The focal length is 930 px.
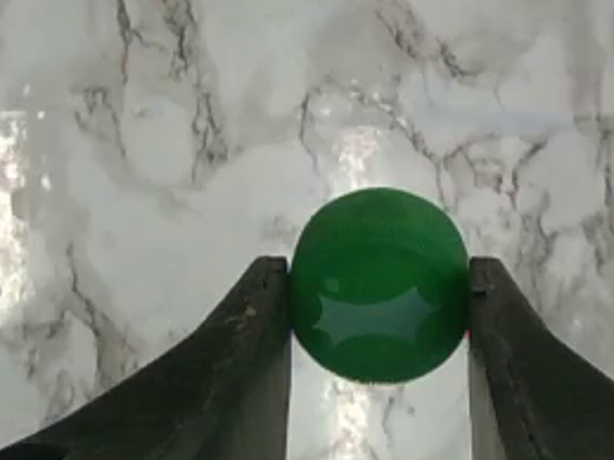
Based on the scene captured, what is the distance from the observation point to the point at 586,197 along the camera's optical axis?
0.379 metres

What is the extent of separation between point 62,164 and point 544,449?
1.019 ft

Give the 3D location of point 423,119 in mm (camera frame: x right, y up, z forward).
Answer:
(46, 44, 366)

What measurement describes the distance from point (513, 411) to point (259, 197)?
28.9 centimetres

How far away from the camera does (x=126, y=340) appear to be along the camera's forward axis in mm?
383

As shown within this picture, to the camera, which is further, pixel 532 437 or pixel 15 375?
pixel 15 375

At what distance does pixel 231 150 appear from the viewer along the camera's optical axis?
364 mm

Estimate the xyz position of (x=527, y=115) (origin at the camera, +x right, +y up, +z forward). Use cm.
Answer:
(8.9, 4.7, 36.8)

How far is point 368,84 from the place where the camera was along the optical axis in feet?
1.183

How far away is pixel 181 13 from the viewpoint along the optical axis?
1.144ft

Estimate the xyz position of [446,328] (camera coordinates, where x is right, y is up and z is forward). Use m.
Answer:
(0.022, -0.015, 0.144)

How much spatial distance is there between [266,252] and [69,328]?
3.20 inches

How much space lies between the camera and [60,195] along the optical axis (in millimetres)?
365

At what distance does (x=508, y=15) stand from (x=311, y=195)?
4.15 inches

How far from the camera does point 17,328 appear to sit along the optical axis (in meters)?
0.378

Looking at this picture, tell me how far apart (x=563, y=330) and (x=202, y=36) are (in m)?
0.194

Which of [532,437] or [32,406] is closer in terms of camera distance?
[532,437]

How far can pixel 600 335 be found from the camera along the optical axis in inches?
15.64

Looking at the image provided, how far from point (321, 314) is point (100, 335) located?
254 millimetres

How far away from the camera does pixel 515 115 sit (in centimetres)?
36.8

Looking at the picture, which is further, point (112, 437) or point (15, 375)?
point (15, 375)
